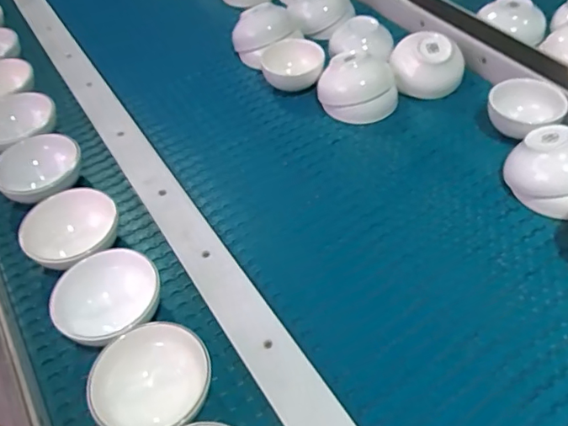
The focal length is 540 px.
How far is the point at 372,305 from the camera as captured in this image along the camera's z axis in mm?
601

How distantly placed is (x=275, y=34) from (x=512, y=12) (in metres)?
0.390

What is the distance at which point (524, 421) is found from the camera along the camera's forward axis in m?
0.511

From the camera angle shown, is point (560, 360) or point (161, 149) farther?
point (161, 149)

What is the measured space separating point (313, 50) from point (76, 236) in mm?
474

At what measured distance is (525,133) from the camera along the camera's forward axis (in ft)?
2.328

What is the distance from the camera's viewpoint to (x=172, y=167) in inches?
30.62

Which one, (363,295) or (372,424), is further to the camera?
(363,295)

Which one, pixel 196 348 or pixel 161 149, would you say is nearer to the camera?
pixel 196 348

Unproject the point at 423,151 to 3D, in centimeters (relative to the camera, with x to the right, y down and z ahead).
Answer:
(19.5, -8.7, 75.9)

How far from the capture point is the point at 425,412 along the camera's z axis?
0.523 metres

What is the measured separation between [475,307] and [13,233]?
57.1 cm

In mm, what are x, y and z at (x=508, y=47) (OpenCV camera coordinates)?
(364, -268, 881)

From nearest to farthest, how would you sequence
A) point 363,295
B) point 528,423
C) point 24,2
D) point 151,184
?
1. point 528,423
2. point 363,295
3. point 151,184
4. point 24,2

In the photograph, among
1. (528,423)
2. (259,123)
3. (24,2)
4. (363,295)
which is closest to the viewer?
(528,423)

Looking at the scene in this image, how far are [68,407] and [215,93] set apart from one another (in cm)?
52.7

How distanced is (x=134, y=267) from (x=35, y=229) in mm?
144

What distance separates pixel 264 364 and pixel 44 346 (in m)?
0.246

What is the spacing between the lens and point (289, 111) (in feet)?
2.736

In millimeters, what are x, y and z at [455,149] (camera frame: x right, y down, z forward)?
(240, -89, 759)

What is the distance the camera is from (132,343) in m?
0.540

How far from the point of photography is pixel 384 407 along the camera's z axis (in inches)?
20.70

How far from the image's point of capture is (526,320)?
1.892 ft
